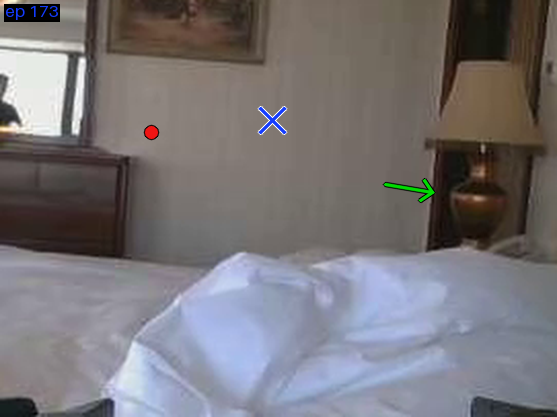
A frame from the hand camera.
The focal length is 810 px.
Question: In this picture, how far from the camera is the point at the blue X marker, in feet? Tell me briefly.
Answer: 13.7 ft, roughly.

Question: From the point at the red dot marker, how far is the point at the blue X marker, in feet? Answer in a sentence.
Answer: It's about 2.0 ft.

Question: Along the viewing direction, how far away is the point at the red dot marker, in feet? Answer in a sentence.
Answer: I'd estimate 13.5 ft.

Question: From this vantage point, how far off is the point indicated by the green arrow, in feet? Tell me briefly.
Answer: 13.9 ft.

